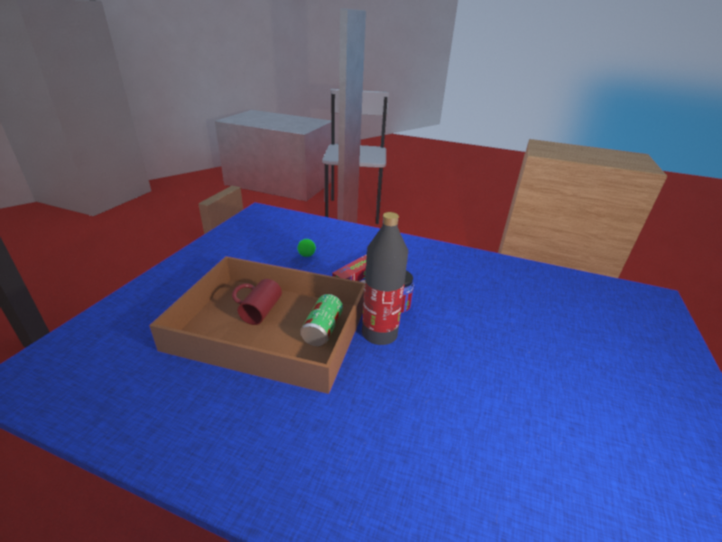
Query: Of the ball seen at (306, 247) and the can seen at (321, 320), which has the smaller depth?
Result: Closer: the can
Query: Depth of the spot at (183, 275) from the viewer?
Result: Close to 1.121 m.
Query: In this picture, how far from the camera is the spot at (541, 334)?
Result: About 0.974 m.
Query: How far away from the viewer does the mug seen at (258, 299) sit?
Result: About 0.934 m.
